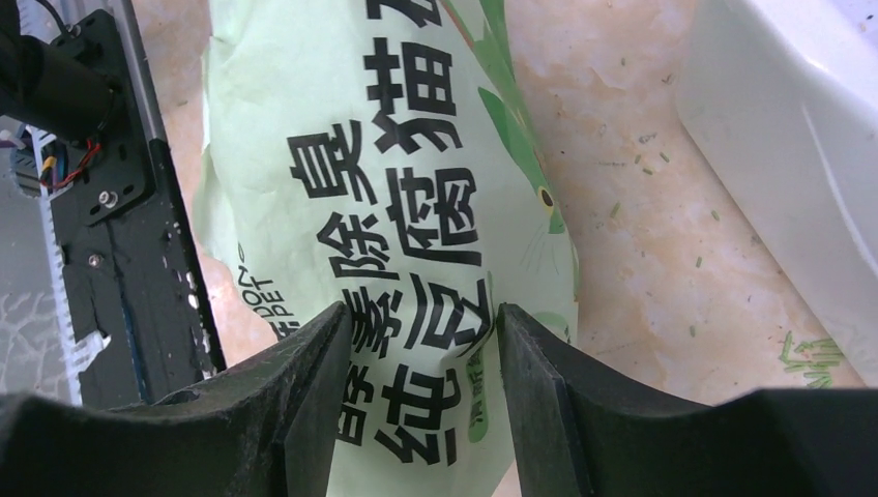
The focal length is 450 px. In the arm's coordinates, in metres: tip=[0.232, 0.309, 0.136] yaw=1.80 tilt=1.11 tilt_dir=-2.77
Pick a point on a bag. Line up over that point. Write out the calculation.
Bag: pixel (414, 155)
Going straight down, the gripper lands at: (427, 313)
Gap right in the image ≈ 0.007 m (measured parallel to the ground, though from here the point appears left of the landing spot)
Gap up in the image ≈ 0.038 m
Image right, in the arm's axes = (cos(yaw), sin(yaw)) = (cos(1.80), sin(1.80)) = (-0.227, 0.974)
Image up, in the arm's axes = (-sin(yaw), cos(yaw)) = (-0.974, -0.227)
Move = gap right * image right + gap up * image up = 0.007 * (-0.227, 0.974) + 0.038 * (-0.974, -0.227) = (-0.039, -0.002) m
Target = tip + move = (0.232, 0.309) + (-0.039, -0.002) = (0.193, 0.307) m
Distance to move = sqrt((-0.039)^2 + (-0.002)^2) = 0.039 m
Lined up already (within 0.02 m)? 0.039 >= 0.02, so no
